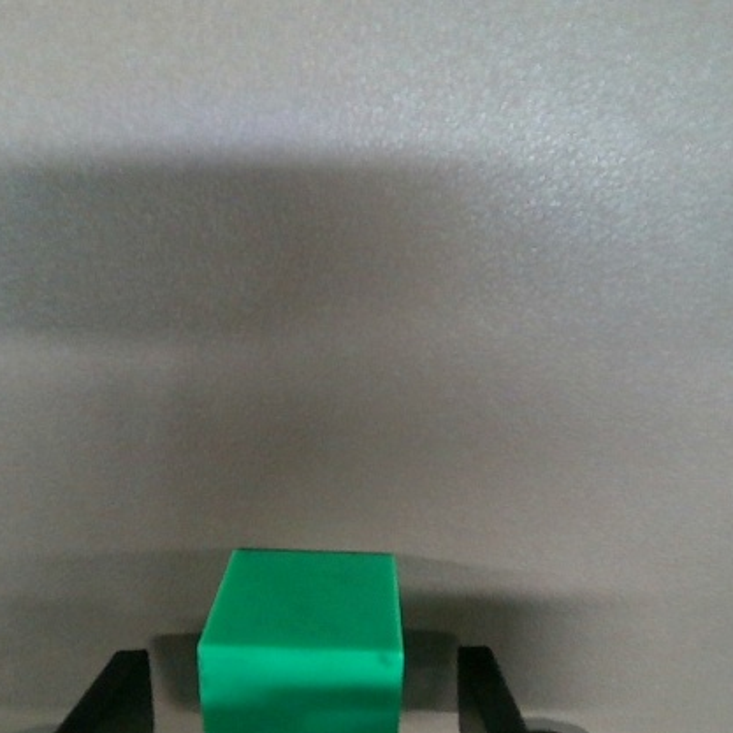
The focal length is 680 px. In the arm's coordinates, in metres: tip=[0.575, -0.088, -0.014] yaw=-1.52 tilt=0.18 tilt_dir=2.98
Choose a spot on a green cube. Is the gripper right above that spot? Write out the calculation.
Green cube: pixel (299, 654)
Where the gripper would land: (303, 672)
Error right in the image ≈ 0.004 m
Error up in the image ≈ 0.033 m
Image right, in the arm's axes = (cos(yaw), sin(yaw)) = (cos(-1.52), sin(-1.52)) = (0.051, -0.999)
Image up, in the arm's axes = (-sin(yaw), cos(yaw)) = (0.999, 0.051)
Move = error right * image right + error up * image up = 0.004 * (0.051, -0.999) + 0.033 * (0.999, 0.051) = (0.033, -0.002) m
Goal = tip + move = (0.575, -0.088) + (0.033, -0.002) = (0.608, -0.090) m
Distance to move = sqrt(0.033^2 + (-0.002)^2) = 0.033 m
Lined up (within 0.02 m)? 0.033 >= 0.02, so no
